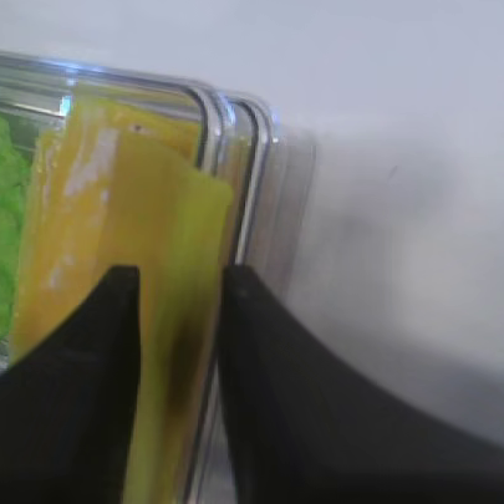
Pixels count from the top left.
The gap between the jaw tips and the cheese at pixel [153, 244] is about 2.5cm.
